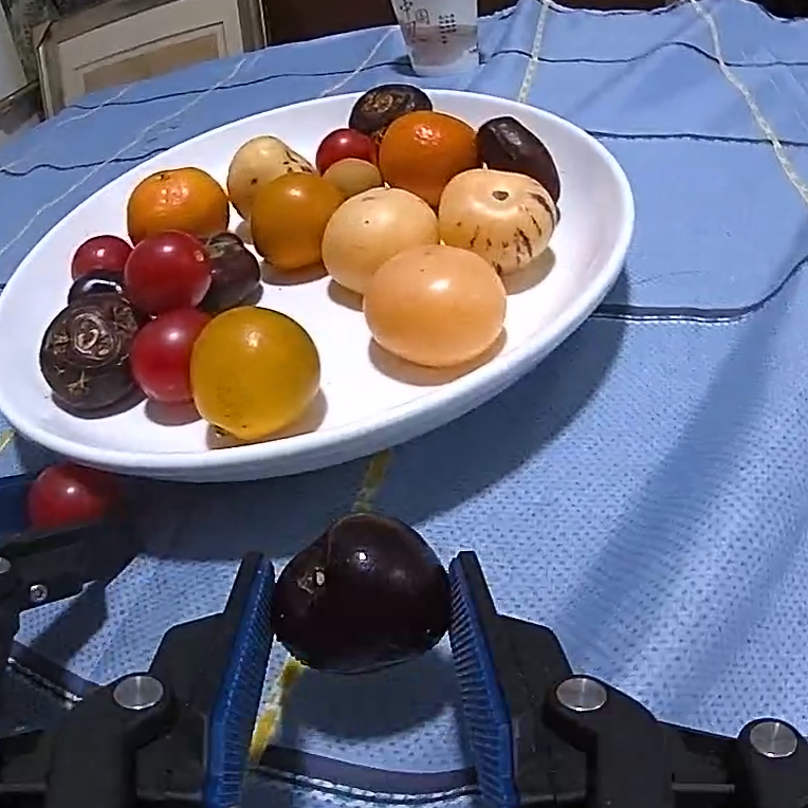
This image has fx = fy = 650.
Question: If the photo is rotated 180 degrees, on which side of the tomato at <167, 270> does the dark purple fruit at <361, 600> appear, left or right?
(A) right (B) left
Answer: (B) left

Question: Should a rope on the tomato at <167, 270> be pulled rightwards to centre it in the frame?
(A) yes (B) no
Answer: (A) yes

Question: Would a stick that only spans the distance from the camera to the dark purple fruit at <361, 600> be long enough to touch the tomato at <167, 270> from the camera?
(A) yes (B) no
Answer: (B) no

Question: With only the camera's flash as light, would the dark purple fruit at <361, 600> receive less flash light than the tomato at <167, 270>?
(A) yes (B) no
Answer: (B) no

